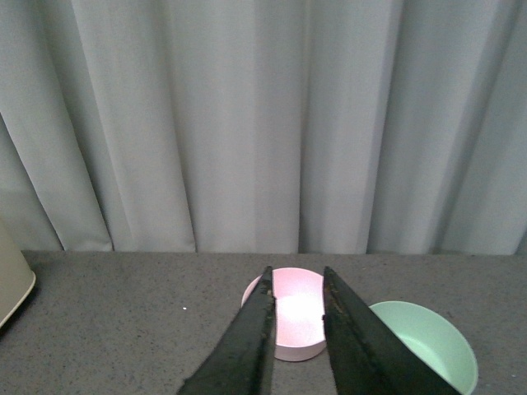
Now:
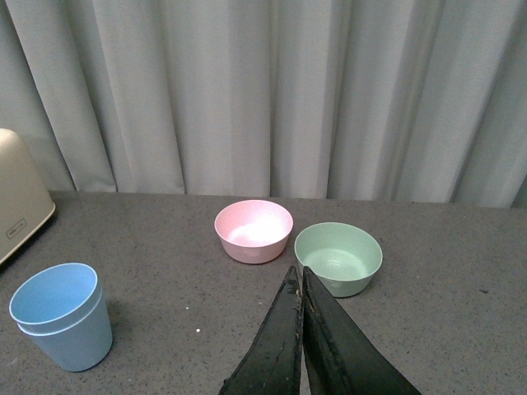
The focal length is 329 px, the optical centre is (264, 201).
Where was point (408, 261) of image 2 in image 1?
[494, 349]
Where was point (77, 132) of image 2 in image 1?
[63, 185]
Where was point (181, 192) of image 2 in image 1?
[191, 250]
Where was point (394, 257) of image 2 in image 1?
[474, 342]
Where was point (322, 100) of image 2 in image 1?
[369, 141]
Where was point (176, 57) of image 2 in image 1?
[186, 92]
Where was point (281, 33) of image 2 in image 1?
[317, 60]
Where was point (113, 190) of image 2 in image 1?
[108, 249]
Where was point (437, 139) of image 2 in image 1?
[503, 181]
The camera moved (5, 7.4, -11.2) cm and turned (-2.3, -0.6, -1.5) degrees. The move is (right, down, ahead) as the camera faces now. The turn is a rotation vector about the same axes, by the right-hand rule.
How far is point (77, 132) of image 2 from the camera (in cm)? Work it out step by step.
Match in image 1: (63, 185)
Lens distortion: small
With the camera's turn undone = (63, 185) rotated by (2.3, 0.6, 1.5) degrees = (68, 167)
Shift in y = 167 - 132 = 35 px
Pixels from centre = 167 - 201 = -34 px
Depth = (focal length · move down - pixels from centre · move ahead) / shift = (329 · 7.4 - (-34) · (-11.2)) / 35 = (2434.6 - 380.8) / 35 = 2053.8 / 35 = 58.7 cm
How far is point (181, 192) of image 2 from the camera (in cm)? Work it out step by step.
Match in image 1: (191, 250)
Lens distortion: small
With the camera's turn undone = (191, 250) rotated by (2.3, 0.6, 1.5) degrees = (194, 235)
Shift in y = 235 - 192 = 43 px
Pixels from centre = 235 - 201 = 34 px
Depth = (focal length · move down - pixels from centre · move ahead) / shift = (329 · 7.4 - 34 · (-11.2)) / 43 = (2434.6 - (-380.8)) / 43 = 2815.4 / 43 = 65.5 cm
